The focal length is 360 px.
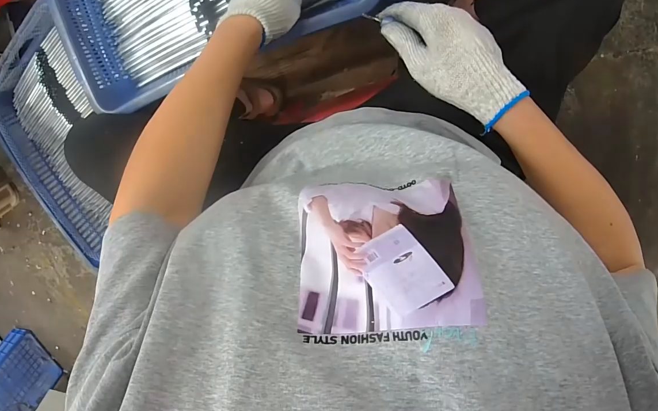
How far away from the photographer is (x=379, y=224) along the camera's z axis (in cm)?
18.1

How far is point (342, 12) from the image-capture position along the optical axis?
349 mm

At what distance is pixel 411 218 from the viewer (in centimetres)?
18.1

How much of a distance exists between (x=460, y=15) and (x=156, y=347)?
0.993ft

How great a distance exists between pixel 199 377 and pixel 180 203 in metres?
0.17

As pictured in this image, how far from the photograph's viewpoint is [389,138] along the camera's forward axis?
267 mm

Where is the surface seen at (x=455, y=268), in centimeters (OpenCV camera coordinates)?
(6.0, 2.9, 15.8)

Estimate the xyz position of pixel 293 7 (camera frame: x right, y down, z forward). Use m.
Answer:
(-0.033, -0.219, 0.345)

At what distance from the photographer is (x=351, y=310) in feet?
0.56

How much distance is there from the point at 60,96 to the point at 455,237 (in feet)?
2.91

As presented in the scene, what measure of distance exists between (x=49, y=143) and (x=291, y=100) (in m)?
0.65

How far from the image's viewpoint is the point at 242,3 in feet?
1.04

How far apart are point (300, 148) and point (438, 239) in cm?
17.5

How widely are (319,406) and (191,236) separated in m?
0.12

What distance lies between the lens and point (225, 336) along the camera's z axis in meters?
0.16

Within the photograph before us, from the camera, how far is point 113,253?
0.22 meters

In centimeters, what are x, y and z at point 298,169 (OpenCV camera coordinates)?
(-2.6, -3.1, 30.9)

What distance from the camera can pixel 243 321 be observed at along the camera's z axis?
0.16 m
